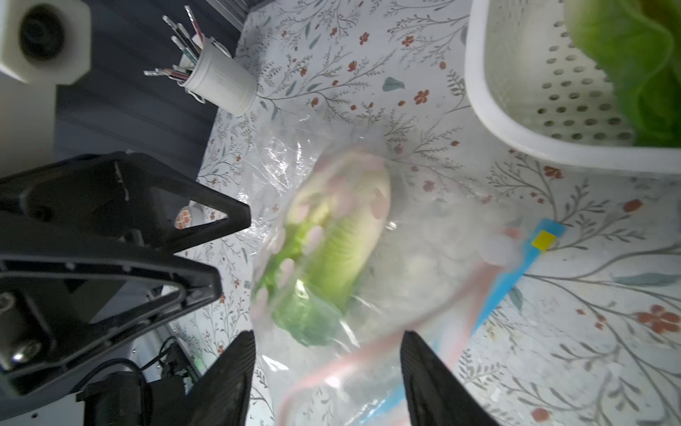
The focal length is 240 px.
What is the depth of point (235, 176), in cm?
48.1
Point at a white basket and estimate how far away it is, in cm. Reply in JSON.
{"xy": [540, 91], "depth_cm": 20.5}
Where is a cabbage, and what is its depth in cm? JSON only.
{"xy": [337, 213], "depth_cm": 20.0}
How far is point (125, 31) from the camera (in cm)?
48.8
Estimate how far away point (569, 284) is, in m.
0.176
